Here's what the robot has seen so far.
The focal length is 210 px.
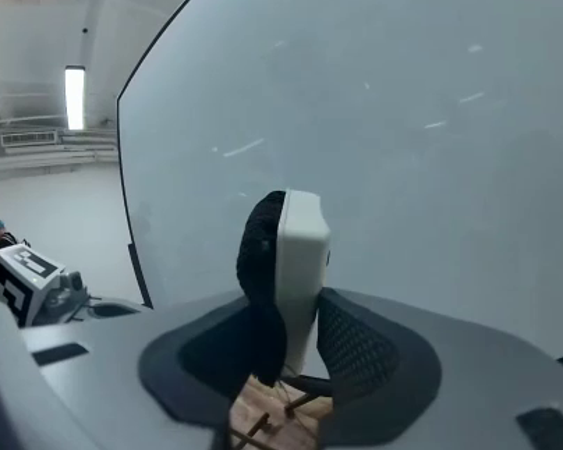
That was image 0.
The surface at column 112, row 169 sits 121.0 inches from the camera.
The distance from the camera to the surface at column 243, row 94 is 12.0 inches.
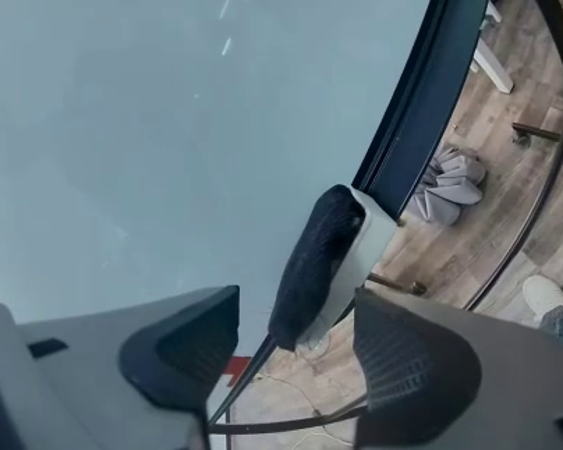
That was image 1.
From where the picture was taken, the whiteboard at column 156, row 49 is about 3.4 inches away.
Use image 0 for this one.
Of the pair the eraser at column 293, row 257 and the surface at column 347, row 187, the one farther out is the surface at column 347, row 187.
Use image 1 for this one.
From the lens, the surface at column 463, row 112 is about 28.6 inches away.
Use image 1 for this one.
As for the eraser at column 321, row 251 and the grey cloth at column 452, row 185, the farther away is the grey cloth.
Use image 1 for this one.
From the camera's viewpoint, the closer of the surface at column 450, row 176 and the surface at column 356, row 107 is the surface at column 356, row 107.
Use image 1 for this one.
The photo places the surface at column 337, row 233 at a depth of 4.2 inches.
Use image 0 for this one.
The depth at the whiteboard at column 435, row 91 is 6.4 inches.
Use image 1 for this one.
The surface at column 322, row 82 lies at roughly 4.4 inches from the camera.
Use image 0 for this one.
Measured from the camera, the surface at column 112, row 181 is 121.0 inches away.
